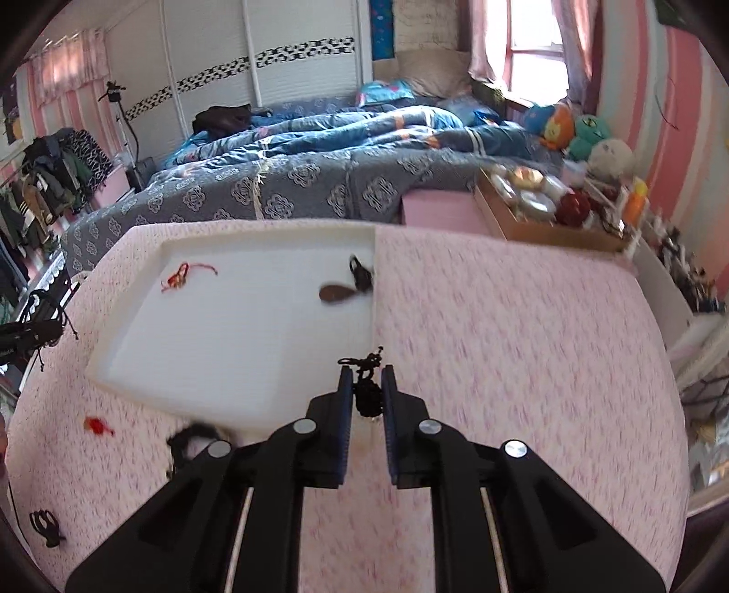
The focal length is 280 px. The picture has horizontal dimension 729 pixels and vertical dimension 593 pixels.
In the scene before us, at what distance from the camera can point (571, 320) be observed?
257 millimetres

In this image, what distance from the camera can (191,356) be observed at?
0.249 meters

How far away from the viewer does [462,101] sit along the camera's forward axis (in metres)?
1.575

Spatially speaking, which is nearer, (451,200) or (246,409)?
(246,409)

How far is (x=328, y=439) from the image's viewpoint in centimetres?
7.2

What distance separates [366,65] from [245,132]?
128.1 centimetres

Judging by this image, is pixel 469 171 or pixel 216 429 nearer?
pixel 216 429

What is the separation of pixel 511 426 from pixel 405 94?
7.303 ft

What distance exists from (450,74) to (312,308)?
2335 mm

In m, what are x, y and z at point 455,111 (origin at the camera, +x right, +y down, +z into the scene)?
(0.613, -1.276, 1.529)

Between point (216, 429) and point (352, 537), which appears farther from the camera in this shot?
point (216, 429)

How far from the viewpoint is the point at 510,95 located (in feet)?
4.319

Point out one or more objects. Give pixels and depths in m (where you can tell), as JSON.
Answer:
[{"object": "desk", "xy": [524, 342], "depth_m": 0.246}, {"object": "dark beaded string", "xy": [368, 388]}]

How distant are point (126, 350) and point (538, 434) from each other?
1.484ft

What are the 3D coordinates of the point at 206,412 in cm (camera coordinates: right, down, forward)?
(-14.3, 10.2, 21.0)

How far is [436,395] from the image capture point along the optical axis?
0.219 meters

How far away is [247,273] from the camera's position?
328mm

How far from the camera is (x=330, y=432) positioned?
0.074 meters
